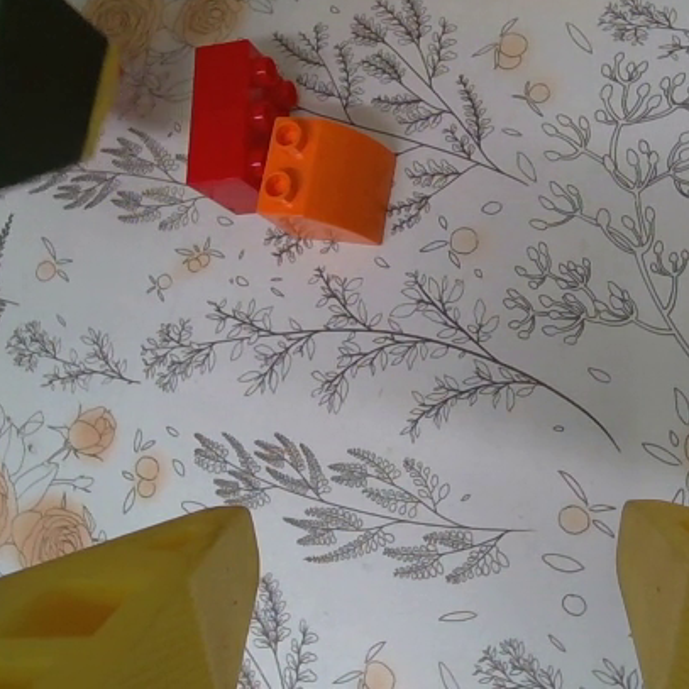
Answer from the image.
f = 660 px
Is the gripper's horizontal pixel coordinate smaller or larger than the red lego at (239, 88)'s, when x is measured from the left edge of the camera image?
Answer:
larger
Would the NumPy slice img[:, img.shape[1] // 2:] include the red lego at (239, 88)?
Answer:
no
